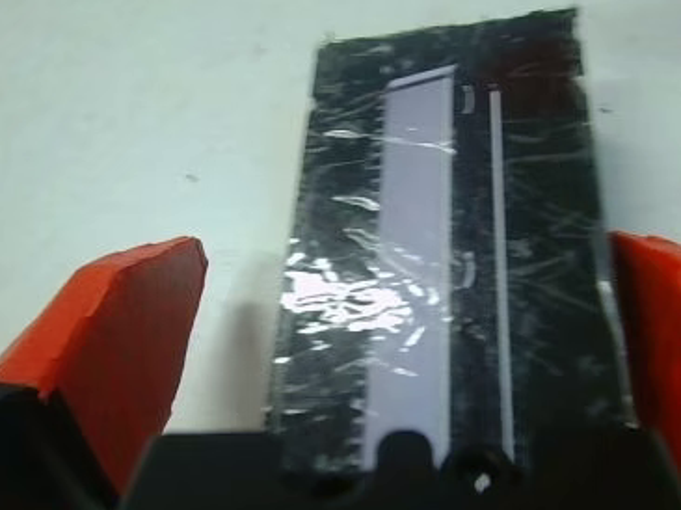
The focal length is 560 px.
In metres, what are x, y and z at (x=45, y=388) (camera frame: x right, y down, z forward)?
(-0.037, 0.017, 0.074)

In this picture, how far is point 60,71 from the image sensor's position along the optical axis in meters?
0.187

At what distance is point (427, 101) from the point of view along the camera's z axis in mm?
118

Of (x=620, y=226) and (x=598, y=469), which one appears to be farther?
(x=620, y=226)

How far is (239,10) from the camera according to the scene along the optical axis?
183 millimetres

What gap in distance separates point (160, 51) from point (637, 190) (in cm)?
14.1

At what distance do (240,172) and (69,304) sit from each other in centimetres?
7.2

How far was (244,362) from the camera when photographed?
0.125m

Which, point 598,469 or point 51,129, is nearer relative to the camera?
point 598,469

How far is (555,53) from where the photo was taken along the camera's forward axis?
4.55 inches

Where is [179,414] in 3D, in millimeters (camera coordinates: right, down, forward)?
(-35, 34, 123)

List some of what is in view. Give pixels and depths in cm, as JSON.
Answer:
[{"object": "lid", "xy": [440, 252], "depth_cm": 9.8}]

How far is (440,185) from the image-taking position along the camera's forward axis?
0.106 metres

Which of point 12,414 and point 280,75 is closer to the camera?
point 12,414

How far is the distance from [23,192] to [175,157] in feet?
0.144

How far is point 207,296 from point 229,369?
0.064 feet

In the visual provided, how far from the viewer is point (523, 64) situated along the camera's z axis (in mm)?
117

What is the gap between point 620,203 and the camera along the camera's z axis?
121mm
